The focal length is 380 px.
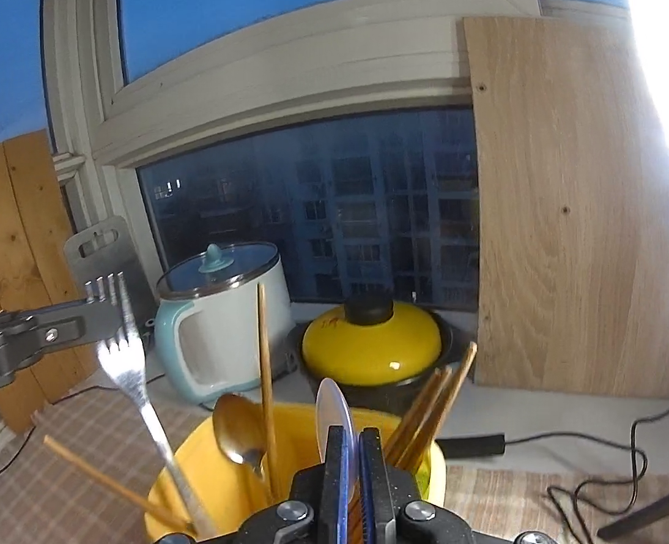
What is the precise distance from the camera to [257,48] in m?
0.42

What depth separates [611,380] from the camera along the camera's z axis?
0.33 metres

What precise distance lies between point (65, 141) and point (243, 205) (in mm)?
395

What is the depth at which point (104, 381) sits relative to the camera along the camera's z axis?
1.725ft

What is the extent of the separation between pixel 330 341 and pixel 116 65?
24.25 inches

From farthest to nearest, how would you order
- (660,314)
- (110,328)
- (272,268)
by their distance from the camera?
1. (272,268)
2. (660,314)
3. (110,328)

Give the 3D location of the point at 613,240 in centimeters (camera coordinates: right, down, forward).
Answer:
(27.6, -4.5, 30.2)

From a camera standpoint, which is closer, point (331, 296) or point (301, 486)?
point (301, 486)

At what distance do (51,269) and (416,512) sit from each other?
663 mm

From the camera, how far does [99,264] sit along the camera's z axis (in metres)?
0.60

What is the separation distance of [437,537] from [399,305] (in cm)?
34.2

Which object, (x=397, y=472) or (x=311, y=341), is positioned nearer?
(x=397, y=472)

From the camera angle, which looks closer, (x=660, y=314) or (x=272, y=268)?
(x=660, y=314)

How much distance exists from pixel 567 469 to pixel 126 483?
1.506 feet

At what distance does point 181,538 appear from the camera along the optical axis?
0.06 metres

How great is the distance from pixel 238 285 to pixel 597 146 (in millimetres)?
408

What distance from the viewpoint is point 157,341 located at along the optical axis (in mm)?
388

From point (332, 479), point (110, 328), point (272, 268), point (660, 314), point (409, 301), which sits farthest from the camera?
point (409, 301)

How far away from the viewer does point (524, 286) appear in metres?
0.36

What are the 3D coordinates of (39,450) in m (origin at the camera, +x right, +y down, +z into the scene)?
(-0.437, 0.232, 0.375)

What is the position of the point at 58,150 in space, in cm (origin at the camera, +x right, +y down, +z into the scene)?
(-52.1, -25.9, 55.1)

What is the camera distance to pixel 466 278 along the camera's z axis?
501 mm

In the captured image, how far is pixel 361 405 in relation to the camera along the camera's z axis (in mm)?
327
